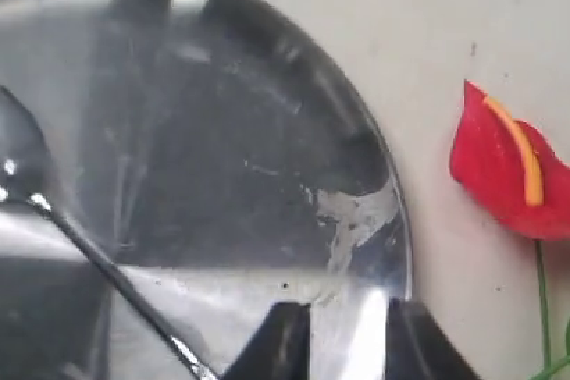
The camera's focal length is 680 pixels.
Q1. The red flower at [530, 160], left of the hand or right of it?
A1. Right!

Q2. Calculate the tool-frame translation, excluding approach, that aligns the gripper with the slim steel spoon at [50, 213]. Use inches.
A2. The alignment correction needed for the slim steel spoon at [50, 213] in the gripper's own frame is 4.7 inches left and 1.7 inches down.

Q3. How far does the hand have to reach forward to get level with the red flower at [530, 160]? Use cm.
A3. 21.3 centimeters forward.

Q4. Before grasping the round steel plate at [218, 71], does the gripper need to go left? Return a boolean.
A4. True

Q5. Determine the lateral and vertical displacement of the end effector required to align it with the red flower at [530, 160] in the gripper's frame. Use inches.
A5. To center the red flower at [530, 160] on the tool axis, the gripper moves 3.5 inches right and 1.6 inches down.

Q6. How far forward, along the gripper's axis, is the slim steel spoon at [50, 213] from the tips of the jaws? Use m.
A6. 0.153 meters along the approach axis.

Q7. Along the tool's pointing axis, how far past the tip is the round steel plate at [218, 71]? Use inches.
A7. The round steel plate at [218, 71]: 7.9 inches.

